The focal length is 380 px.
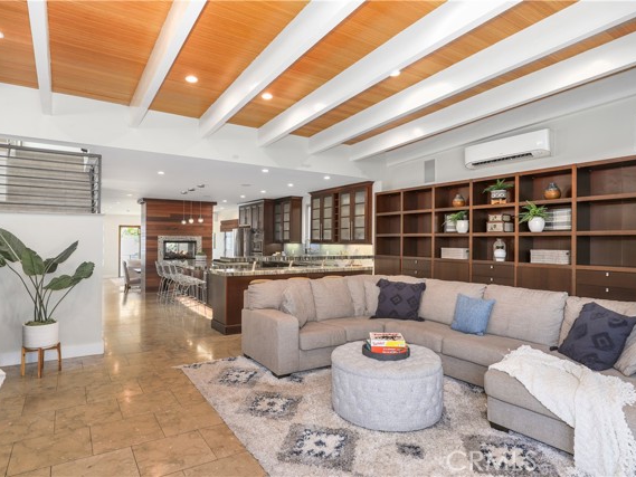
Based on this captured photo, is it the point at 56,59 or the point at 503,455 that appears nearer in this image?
the point at 503,455

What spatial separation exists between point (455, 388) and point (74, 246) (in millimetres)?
4250

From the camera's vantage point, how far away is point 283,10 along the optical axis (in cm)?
286

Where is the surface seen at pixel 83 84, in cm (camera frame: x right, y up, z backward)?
(-262, 172, -418)

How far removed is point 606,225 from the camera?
4572 mm

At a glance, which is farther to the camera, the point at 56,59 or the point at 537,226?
the point at 537,226

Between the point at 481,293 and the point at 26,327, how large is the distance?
4789 mm

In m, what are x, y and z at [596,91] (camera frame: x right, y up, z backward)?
(3.07, 1.63, -4.28)

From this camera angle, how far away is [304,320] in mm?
4248

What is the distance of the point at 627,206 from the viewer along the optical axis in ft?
14.5

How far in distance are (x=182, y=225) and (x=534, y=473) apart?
10.3m

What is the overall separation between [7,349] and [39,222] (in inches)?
57.1

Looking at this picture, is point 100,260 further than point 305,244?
No

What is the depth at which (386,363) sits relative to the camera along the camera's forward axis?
2.93 metres

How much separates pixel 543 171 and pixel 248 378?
4354 mm

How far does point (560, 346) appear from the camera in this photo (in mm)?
3232

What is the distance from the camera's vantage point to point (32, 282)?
411 cm

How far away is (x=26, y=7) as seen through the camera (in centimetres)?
281

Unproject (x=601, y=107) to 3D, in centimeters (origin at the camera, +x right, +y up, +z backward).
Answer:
(329, 152, -450)

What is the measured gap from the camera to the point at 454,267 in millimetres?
5966

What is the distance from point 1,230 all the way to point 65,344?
5.07ft

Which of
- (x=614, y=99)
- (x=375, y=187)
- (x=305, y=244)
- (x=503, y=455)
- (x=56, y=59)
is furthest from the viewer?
(x=305, y=244)

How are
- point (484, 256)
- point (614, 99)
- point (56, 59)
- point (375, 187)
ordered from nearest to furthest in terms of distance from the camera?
point (56, 59)
point (614, 99)
point (484, 256)
point (375, 187)
